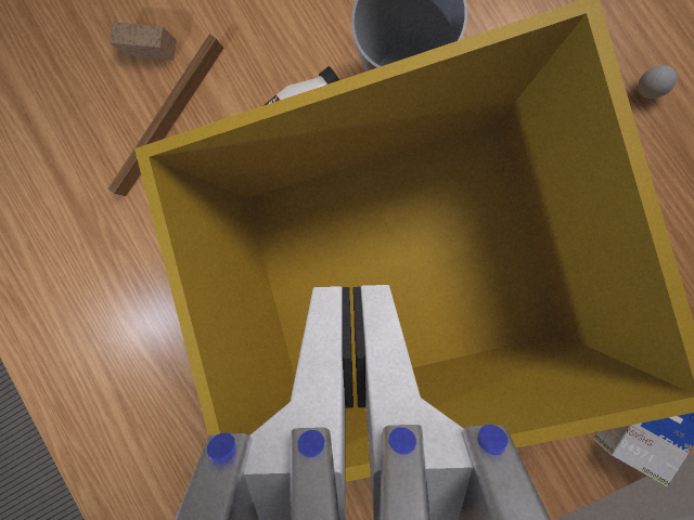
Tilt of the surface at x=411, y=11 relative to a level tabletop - 80 degrees
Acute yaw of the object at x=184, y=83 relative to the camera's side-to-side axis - 54 degrees
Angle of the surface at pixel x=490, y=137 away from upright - 90 degrees
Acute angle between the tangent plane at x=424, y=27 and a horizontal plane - 78 degrees
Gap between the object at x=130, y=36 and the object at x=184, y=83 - 3.5cm
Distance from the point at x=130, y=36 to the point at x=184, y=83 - 8.4cm
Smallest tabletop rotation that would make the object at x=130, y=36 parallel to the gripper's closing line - 11 degrees
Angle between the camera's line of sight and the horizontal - 83 degrees
